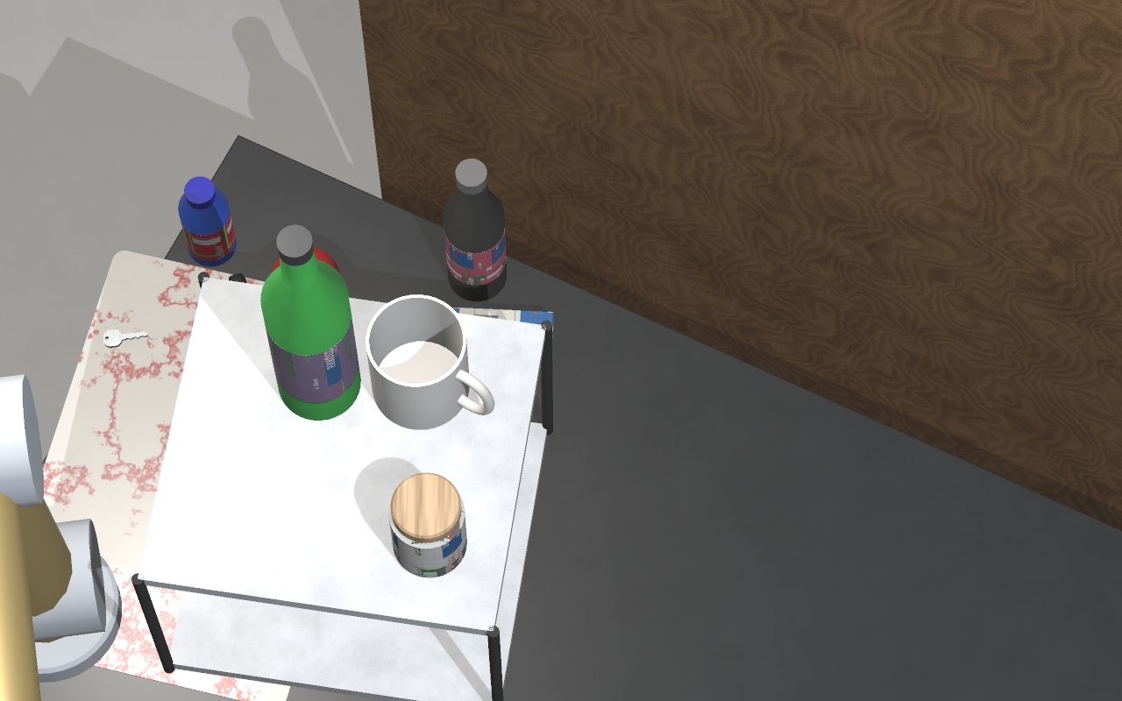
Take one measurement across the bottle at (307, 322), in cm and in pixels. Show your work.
True span ≈ 7.5 cm
Endpoints: (265, 329), (351, 316)
Span in pixels = √((351 - 265)² + (329 - 316)²) = 87 px
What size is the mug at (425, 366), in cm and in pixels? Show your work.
True span ≈ 12.5 cm
Endpoints: (407, 295), (440, 425)
Span in pixels = √((440 - 407)² + (425 - 295)²) = 134 px
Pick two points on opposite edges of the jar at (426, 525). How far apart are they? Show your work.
True span ≈ 6.5 cm
Endpoints: (390, 529), (465, 521)
Span in pixels = √((465 - 390)² + (529 - 521)²) = 75 px
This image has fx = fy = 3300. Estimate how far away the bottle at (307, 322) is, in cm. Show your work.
Distance = focal length · true span / span in pixels = 3300 · 7.5 / 87 = 284.5 cm
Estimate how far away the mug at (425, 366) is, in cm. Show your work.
Distance = focal length · true span / span in pixels = 3300 · 12.5 / 134 = 307.8 cm
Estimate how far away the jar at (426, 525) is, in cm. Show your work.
Distance = focal length · true span / span in pixels = 3300 · 6.5 / 75 = 286.0 cm
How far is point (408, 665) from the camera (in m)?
3.159
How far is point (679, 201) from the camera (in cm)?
370.6
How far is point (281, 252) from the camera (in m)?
2.734
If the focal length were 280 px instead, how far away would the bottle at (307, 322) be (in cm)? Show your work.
Distance = focal length · true span / span in pixels = 280 · 7.5 / 87 = 24.1 cm
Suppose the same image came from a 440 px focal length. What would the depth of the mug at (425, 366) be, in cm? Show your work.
Distance = focal length · true span / span in pixels = 440 · 12.5 / 134 = 41.0 cm
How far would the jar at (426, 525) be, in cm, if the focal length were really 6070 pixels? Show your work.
Distance = focal length · true span / span in pixels = 6070 · 6.5 / 75 = 526.1 cm
